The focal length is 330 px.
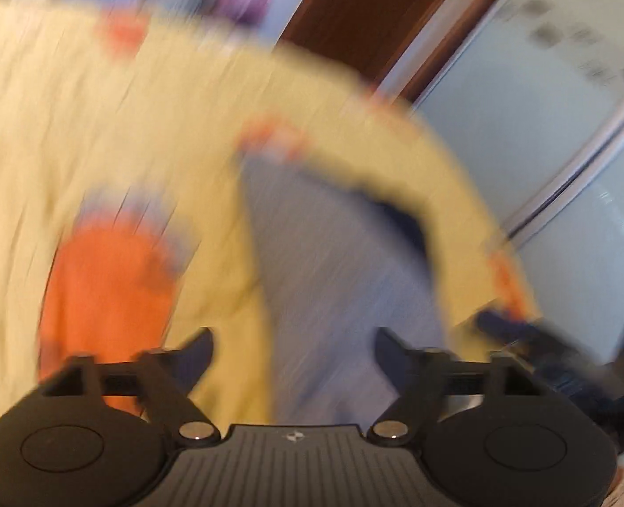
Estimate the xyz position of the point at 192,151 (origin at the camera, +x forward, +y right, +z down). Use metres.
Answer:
(0.299, -0.116, -0.101)

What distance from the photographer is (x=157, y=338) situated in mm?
186

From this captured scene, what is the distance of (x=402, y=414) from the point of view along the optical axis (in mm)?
67

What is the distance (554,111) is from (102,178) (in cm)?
120.5

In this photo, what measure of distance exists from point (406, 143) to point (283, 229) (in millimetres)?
456

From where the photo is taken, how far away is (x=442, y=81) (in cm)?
125.2

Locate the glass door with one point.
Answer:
[564,115]

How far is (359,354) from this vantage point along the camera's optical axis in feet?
0.792

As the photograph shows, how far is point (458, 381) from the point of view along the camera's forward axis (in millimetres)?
81

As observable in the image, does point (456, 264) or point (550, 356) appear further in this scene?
point (456, 264)

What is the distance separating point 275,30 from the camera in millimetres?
1888

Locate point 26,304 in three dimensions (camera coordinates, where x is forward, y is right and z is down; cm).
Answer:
(13.7, -16.5, 3.0)

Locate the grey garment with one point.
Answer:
(343, 278)

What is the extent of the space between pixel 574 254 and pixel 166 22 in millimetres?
1151

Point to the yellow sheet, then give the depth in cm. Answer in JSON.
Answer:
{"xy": [56, 137], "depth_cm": 20.9}

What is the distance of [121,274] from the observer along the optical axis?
19.1cm

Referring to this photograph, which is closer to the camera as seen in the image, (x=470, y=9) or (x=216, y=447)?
(x=216, y=447)

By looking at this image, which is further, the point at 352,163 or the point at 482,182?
the point at 482,182

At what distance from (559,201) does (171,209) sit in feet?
3.388

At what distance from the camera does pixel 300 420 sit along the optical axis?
191 millimetres
